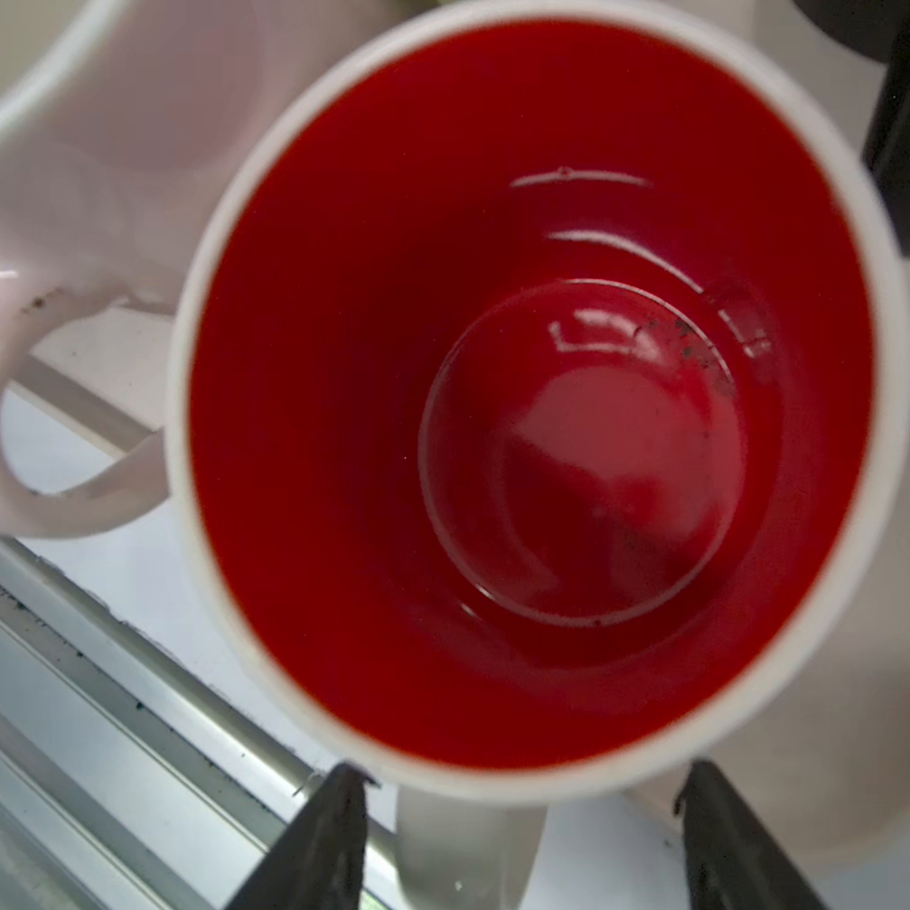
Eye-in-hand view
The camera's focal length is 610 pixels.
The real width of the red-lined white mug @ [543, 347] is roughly 8.3 cm.
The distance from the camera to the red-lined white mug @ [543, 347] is 13.2 cm.
